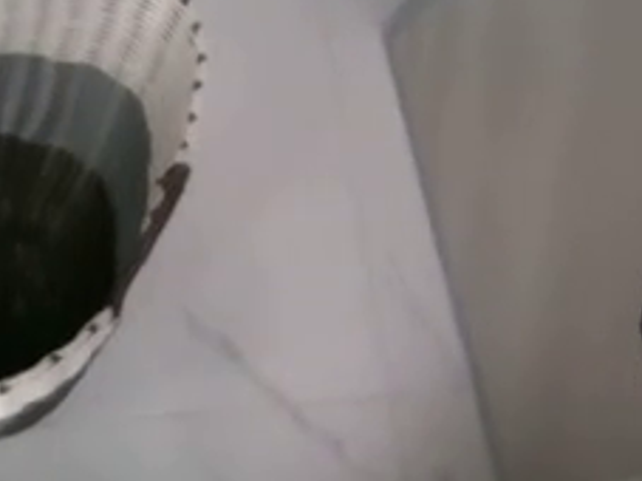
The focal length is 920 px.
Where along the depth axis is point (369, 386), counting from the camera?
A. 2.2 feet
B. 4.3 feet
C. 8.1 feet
B. 4.3 feet

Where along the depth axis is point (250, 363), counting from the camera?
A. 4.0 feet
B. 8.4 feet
A. 4.0 feet

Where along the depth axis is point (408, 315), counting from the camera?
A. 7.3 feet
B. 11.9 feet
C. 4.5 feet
C. 4.5 feet

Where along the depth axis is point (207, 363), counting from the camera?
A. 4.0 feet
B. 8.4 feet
A. 4.0 feet

